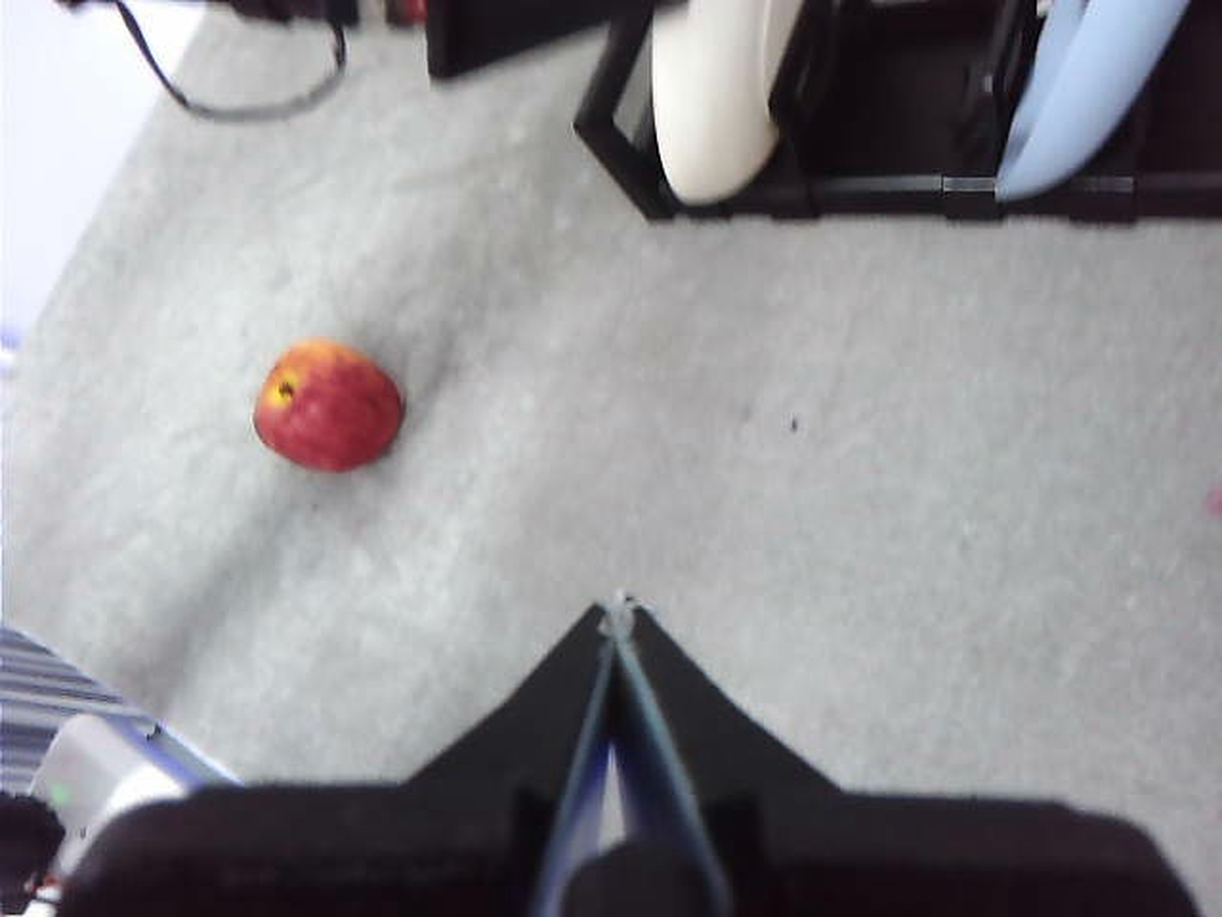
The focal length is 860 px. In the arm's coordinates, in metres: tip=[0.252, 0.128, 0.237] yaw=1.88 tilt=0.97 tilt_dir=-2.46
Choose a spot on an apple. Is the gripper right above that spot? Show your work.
Apple: pixel (329, 402)
Going straight down, the gripper lands at: (917, 798)
Error right in the picture ≈ -0.263 m
Error up in the picture ≈ 0.205 m
Picture right, in the arm's axes = (cos(yaw), sin(yaw)) = (cos(1.88), sin(1.88)) = (-0.304, 0.953)
Picture up, in the arm's axes = (-sin(yaw), cos(yaw)) = (-0.953, -0.304)
Move = error right · picture right + error up · picture up = -0.263 · (-0.304, 0.953) + 0.205 · (-0.953, -0.304) = (-0.115, -0.313) m
Target = tip + move = (0.252, 0.128) + (-0.115, -0.313) = (0.137, -0.185) m
Length of the move = √((-0.115)² + (-0.313)²) = 0.333 m
Lined up (within 0.02 m)? 0.333 ≥ 0.02, so no
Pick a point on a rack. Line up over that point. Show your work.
Rack: pixel (841, 182)
Going straight down, the gripper lands at: (917, 798)
Error right in the picture ≈ 0.013 m (as if seen from straight overhead; perspective puts the point's pixel left of the landing spot)
Error up in the picture ≈ 0.260 m
Picture right, in the arm's axes = (cos(yaw), sin(yaw)) = (cos(1.88), sin(1.88)) = (-0.304, 0.953)
Picture up, in the arm's axes = (-sin(yaw), cos(yaw)) = (-0.953, -0.304)
Move = error right · picture right + error up · picture up = 0.013 · (-0.304, 0.953) + 0.260 · (-0.953, -0.304) = (-0.252, -0.067) m
Target = tip + move = (0.252, 0.128) + (-0.252, -0.067) = (0.000, 0.061) m
Length of the move = √((-0.252)² + (-0.067)²) = 0.261 m
Lined up before the move (within 0.02 m)? 0.261 ≥ 0.02, so no
